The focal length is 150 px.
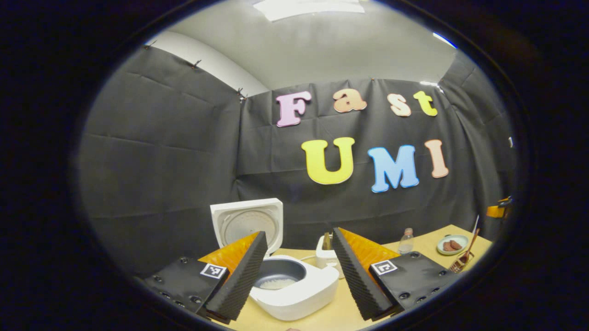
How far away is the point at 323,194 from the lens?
2.966 feet

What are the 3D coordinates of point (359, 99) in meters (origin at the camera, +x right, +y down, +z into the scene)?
(0.480, -0.581, 0.925)

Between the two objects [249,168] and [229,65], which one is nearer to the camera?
[249,168]

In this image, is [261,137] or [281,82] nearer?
[261,137]

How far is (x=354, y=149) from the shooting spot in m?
0.89

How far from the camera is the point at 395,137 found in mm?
804

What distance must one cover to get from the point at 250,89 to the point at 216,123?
1.97 metres

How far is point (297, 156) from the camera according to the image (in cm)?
100.6

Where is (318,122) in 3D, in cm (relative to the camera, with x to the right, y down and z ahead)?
(16.7, -37.2, 101.0)

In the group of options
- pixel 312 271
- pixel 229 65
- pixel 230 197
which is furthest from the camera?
pixel 229 65

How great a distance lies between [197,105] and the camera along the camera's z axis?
0.82m

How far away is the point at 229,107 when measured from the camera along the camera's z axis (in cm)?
115.2

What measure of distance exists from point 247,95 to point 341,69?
1942 mm

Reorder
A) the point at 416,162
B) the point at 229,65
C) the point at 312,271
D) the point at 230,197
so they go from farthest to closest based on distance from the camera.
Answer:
the point at 229,65 > the point at 230,197 > the point at 416,162 > the point at 312,271

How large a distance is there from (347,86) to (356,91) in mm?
100

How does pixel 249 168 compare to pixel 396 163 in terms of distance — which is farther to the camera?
pixel 249 168

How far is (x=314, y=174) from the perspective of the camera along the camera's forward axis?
0.94 m

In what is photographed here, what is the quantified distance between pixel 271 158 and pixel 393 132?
90.2cm

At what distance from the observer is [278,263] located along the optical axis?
45.7cm

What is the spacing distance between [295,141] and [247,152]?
40.7cm

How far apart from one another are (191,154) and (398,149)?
4.445 ft

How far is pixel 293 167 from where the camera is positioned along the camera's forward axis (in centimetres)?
99.6

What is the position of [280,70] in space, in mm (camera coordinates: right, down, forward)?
(-308, -2247, 2346)
